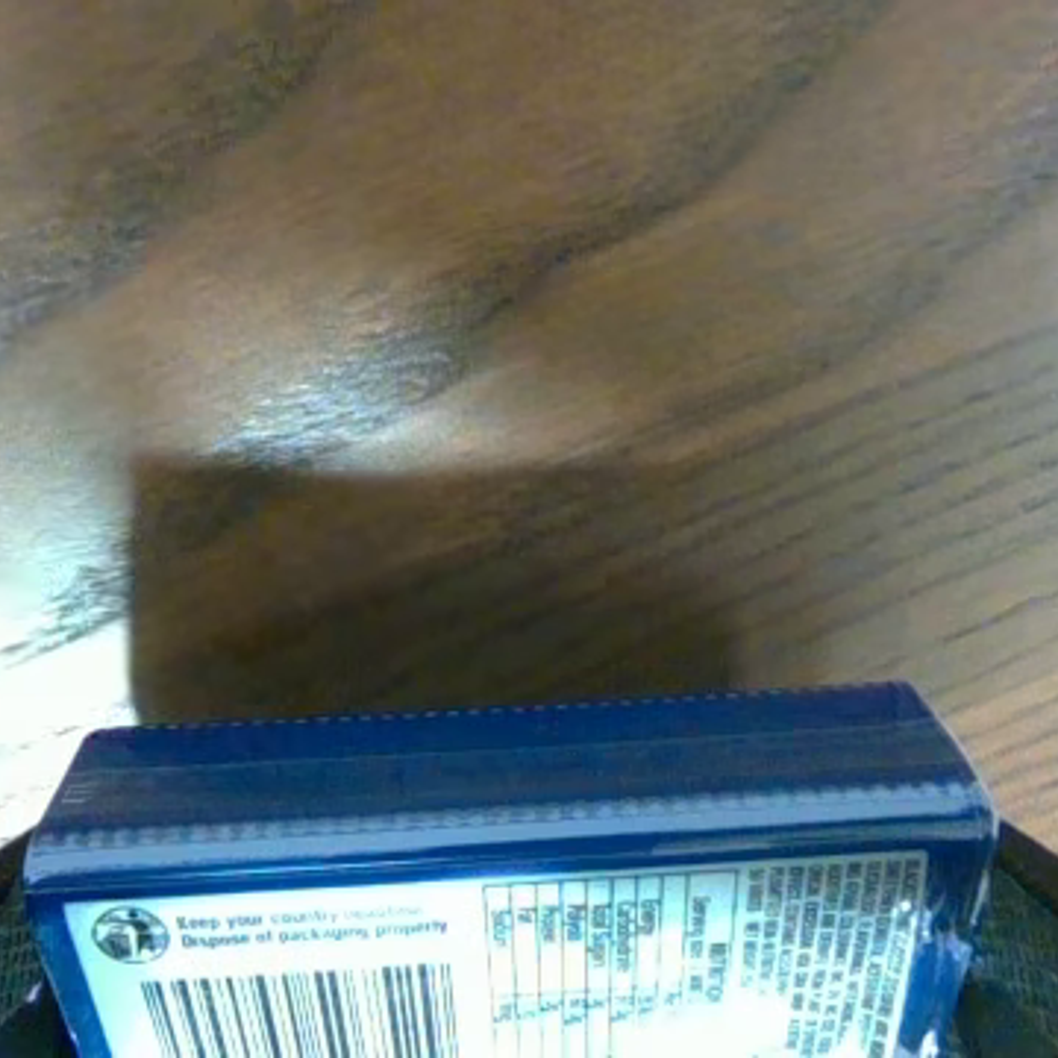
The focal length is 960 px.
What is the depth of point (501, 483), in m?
0.089
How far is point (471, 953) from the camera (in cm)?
6.9
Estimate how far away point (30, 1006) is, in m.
0.063
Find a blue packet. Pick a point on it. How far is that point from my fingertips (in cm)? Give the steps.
Where the fingertips would meet: at (500, 875), depth ≈ 9.5 cm
Blue packet: at (659, 877), depth ≈ 6.7 cm
Ahead = object depth - fingertip depth = 6.7 - 9.5 = -2.8 cm
Right of the fingertips ≈ 1.1 cm
Down from the fingertips ≈ -1.0 cm
Total distance = √(ahead² + right² + down²) = √((-2.8)² + 1.1² + (-1.0)²) = 3.2 cm
